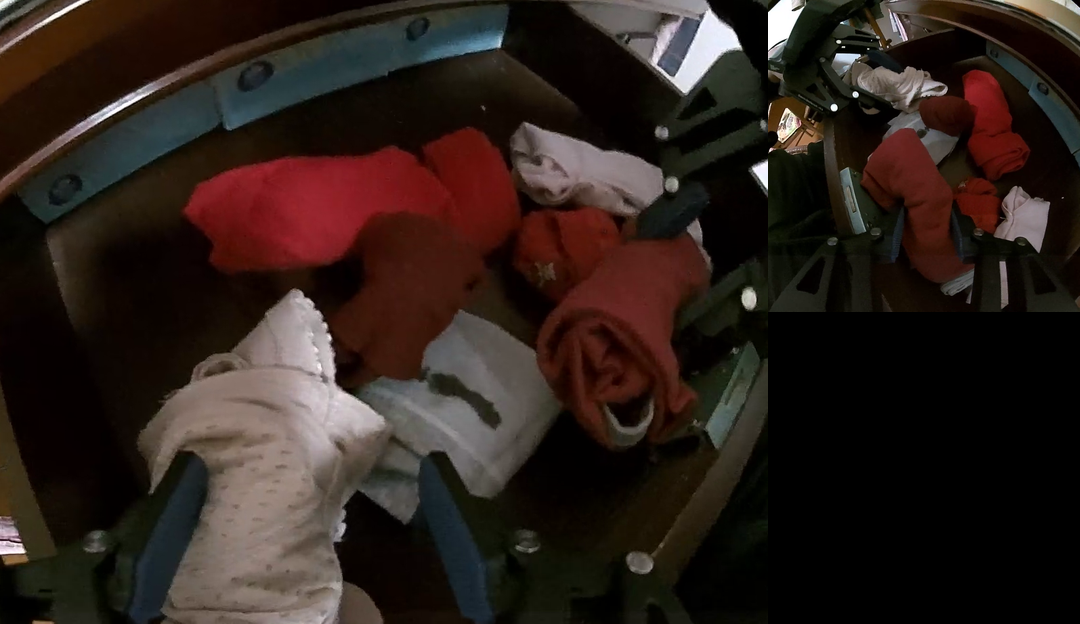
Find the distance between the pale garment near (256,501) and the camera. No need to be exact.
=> 9 centimeters
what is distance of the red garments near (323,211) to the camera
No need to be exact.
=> 16 centimeters
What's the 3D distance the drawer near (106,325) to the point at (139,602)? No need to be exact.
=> 16 centimeters
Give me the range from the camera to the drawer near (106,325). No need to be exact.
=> 17 centimeters
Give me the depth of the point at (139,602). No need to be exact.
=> 5 centimeters
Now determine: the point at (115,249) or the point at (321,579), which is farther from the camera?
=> The point at (115,249)
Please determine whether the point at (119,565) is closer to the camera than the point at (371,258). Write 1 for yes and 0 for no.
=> 1
